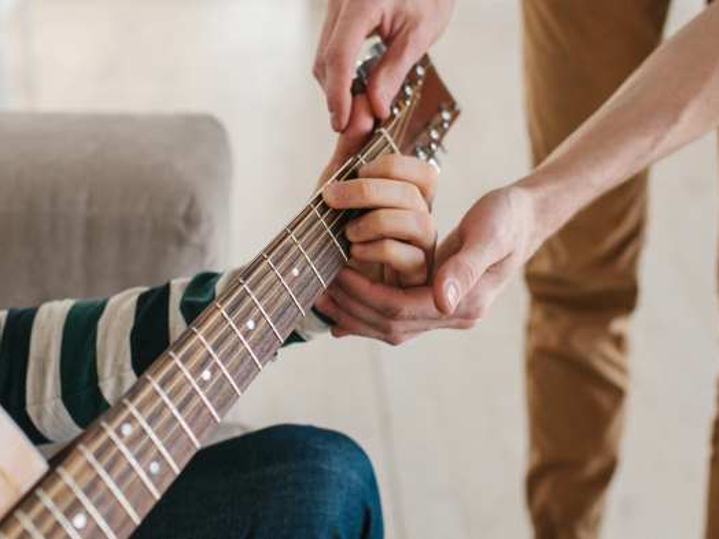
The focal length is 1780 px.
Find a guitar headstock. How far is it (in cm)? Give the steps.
Location: (416, 109)
Edges: (379, 43), (437, 165)
Size in pixels = sqrt((437 - 379)^2 + (165 - 43)^2) = 135 px
Physical size ≈ 10.2 cm
Depth = focal length * physical size / size in pixels = 1780 * 10.2 / 135 = 134.5 cm
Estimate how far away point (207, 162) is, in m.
1.485
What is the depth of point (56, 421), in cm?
122.1
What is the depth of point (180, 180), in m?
1.436
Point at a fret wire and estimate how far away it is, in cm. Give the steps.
Location: (110, 483)
Edges: (80, 443), (139, 524)
Size in pixels = sqrt((139 - 80)^2 + (524 - 443)^2) = 100 px
Physical size ≈ 5.3 cm
Depth = focal length * physical size / size in pixels = 1780 * 5.3 / 100 = 94.3 cm
